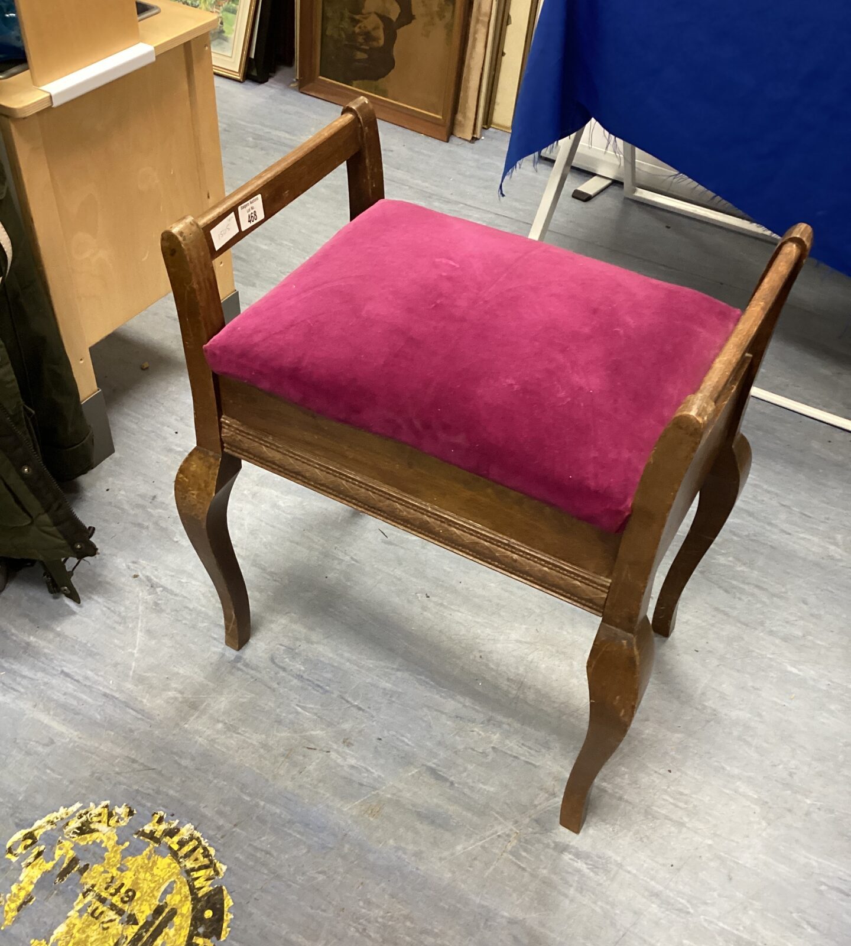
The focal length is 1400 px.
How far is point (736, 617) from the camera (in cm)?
188.4
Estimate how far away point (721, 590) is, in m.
1.921
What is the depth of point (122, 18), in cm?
178.1
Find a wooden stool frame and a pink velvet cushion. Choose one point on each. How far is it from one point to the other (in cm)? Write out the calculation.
Wooden stool frame: pixel (452, 490), depth ≈ 140.5 cm
Pink velvet cushion: pixel (484, 352), depth ≈ 138.8 cm
Offset across the image ≈ 14.1 cm
Depth offset = 140.5 - 138.8 = 1.7 cm
Distance = √(offset across the image² + depth offset²) = √(14.1² + 1.7²) = 14.2 cm
